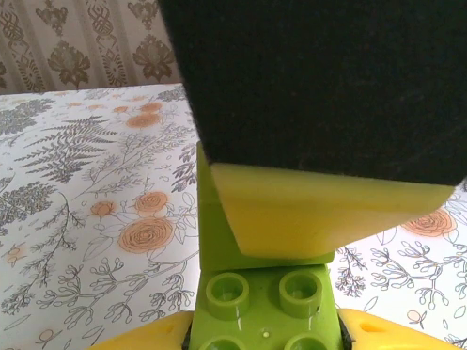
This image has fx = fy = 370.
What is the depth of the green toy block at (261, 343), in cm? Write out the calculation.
Real size ≈ 3.0 cm
Edges: (190, 343), (341, 343)
Apparent size = 341 − 190 = 151 px
Distance = focal length × real size ÷ apparent size = 370 × 3.0 ÷ 151 = 7.4 cm
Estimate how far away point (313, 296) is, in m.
0.07
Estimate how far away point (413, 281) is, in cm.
21.8
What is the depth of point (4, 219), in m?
0.29
